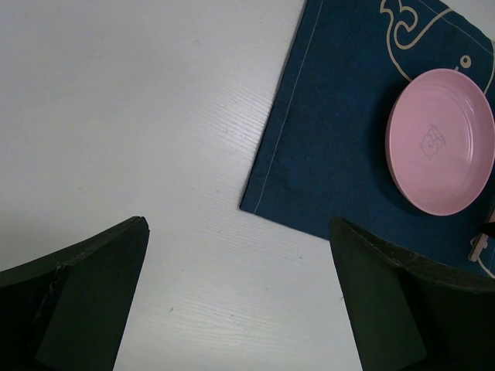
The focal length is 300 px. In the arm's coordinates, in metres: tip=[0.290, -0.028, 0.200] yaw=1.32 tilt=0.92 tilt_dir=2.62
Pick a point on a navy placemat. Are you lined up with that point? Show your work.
Navy placemat: at (320, 169)
Spot straight below the gripper: (188, 202)
Error right in the image ≈ 0.163 m
Error up in the image ≈ 0.036 m
Image right, in the arm's axes = (cos(yaw), sin(yaw)) = (cos(1.32), sin(1.32)) = (0.248, 0.969)
Image up, in the arm's axes = (-sin(yaw), cos(yaw)) = (-0.969, 0.248)
Move = error right × image right + error up × image up = 0.163 × (0.248, 0.969) + 0.036 × (-0.969, 0.248) = (0.006, 0.167) m
New position = tip + move = (0.290, -0.028) + (0.006, 0.167) = (0.296, 0.139) m
Length of the move = √(0.006² + 0.167²) = 0.167 m
Lined up (within 0.02 m)? 0.167 ≥ 0.02, so no
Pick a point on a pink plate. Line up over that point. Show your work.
Pink plate: at (441, 127)
Spot straight below the gripper: (188, 202)
Error right in the image ≈ 0.360 m
Error up in the image ≈ 0.097 m
Image right, in the arm's axes = (cos(yaw), sin(yaw)) = (cos(1.32), sin(1.32)) = (0.248, 0.969)
Image up, in the arm's axes = (-sin(yaw), cos(yaw)) = (-0.969, 0.248)
Move = error right × image right + error up × image up = 0.360 × (0.248, 0.969) + 0.097 × (-0.969, 0.248) = (-0.005, 0.373) m
New position = tip + move = (0.290, -0.028) + (-0.005, 0.373) = (0.285, 0.345) m
Length of the move = √((-0.005)² + 0.373²) = 0.373 m
Already lined up (within 0.02 m)? 0.373 ≥ 0.02, so no
